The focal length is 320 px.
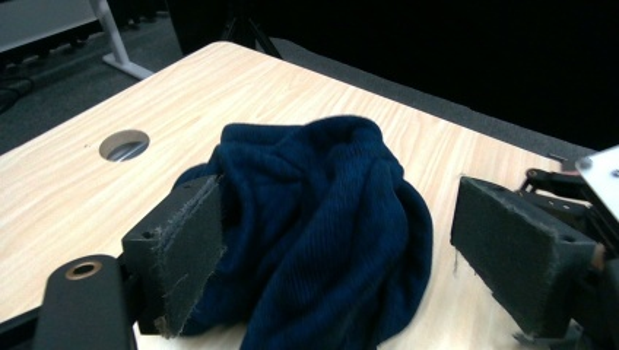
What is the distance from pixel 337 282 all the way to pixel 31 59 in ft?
6.982

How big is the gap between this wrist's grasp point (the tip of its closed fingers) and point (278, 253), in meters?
0.096

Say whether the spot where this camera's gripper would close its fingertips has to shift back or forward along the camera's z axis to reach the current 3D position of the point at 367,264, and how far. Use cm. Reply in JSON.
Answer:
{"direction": "forward", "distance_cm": 4.3}

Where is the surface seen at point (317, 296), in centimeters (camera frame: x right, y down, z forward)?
(0.4, 6.3, 16.4)

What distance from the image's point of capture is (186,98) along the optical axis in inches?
15.66

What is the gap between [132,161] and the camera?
0.320 metres

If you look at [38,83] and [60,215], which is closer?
[60,215]

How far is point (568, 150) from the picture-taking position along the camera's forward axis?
4.363 ft

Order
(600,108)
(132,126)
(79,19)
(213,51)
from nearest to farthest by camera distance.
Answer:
(132,126), (213,51), (600,108), (79,19)

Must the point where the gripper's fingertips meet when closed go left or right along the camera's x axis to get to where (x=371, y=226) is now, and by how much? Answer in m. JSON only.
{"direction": "right", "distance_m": 0.021}

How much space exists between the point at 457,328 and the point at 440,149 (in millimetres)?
202

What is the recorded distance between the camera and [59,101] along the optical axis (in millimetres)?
1419

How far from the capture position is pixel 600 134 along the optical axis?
3.348ft

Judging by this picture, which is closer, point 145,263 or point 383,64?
point 145,263

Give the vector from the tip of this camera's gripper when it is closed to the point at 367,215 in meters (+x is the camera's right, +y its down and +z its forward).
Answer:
(0.019, 0.012, 0.043)

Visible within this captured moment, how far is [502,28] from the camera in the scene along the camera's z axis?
979 mm

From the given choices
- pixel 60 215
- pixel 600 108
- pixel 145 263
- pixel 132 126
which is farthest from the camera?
pixel 600 108

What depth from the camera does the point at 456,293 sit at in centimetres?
25.5

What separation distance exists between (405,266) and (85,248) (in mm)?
255

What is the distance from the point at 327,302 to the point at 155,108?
0.327 meters

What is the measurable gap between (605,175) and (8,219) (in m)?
0.434

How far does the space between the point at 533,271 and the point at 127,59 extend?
1885 millimetres

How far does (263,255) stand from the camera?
0.197m

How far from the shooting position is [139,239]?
0.063 m

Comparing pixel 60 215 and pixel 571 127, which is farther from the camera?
pixel 571 127

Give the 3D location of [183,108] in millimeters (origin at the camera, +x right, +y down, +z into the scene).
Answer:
(-154, -81, 384)

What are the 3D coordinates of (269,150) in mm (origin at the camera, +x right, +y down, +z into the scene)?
(-27, -16, 212)
